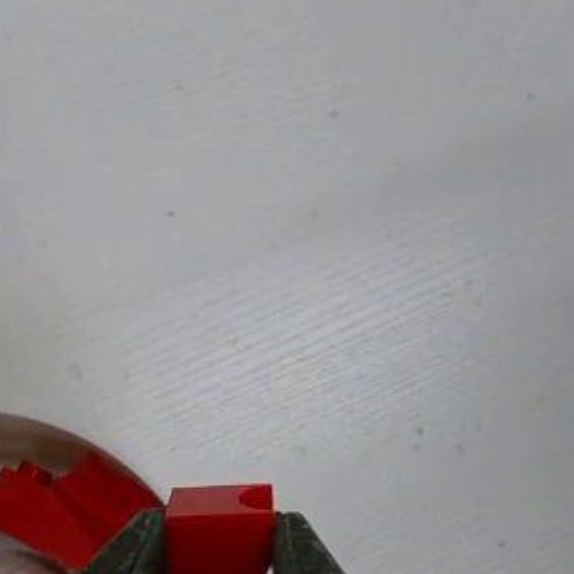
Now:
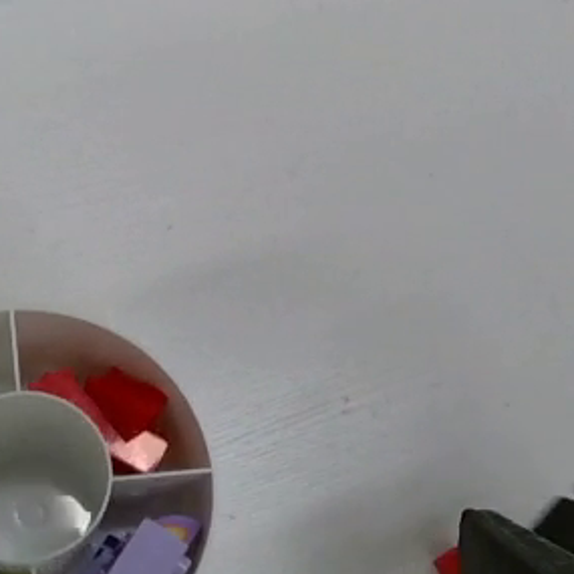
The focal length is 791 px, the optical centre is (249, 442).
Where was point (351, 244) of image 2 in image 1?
[422, 205]
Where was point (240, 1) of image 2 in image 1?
out of view
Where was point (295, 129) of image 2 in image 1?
[338, 44]
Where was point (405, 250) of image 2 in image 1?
[499, 206]
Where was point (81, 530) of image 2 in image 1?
out of view
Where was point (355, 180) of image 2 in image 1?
[425, 109]
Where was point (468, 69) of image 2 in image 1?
out of view
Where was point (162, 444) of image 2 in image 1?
hidden
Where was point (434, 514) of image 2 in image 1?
out of view
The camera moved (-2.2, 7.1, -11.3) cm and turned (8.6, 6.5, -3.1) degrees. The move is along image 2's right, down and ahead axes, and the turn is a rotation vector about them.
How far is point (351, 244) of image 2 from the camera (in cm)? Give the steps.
Match in image 1: (422, 205)
Lens distortion: small
With the camera's turn undone = (422, 205) rotated by (-8.6, -6.5, 3.1) degrees = (335, 340)
Parallax in y = 340 - 244 = 96 px
Pixels from centre = 340 - 442 = -102 px
Depth = (focal length * move down - pixels from centre * move ahead) / parallax = (791 * 7.1 - (-102) * (-11.3)) / 96 = (5616.1 - 1152.6) / 96 = 4463.5 / 96 = 46.5 cm
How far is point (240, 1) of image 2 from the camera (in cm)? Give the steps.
Match in image 1: out of view, so can't triangulate
Depth: about 49.7 cm
